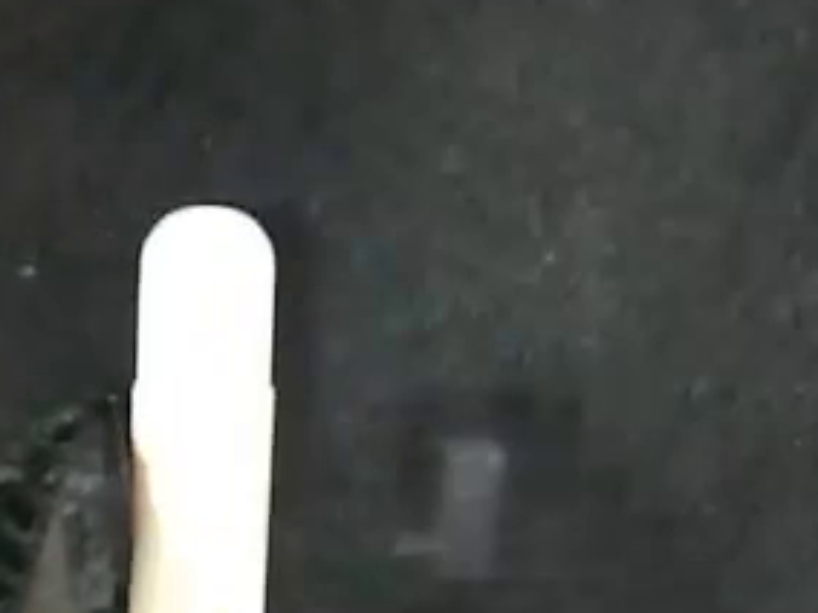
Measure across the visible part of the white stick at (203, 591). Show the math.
Real size: about 1.3 cm
Endpoints: (127, 590), (263, 593)
Size in the image = sqrt((263 - 127)^2 + (593 - 590)^2) = 136 px
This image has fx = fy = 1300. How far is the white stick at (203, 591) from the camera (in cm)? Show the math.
Depth = focal length * real size / size in the image = 1300 * 1.3 / 136 = 12.4 cm
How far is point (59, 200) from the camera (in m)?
0.119
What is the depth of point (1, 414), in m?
0.125
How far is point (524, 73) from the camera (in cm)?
12.2
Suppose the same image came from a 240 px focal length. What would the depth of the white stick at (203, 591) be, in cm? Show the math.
Depth = focal length * real size / size in the image = 240 * 1.3 / 136 = 2.3 cm
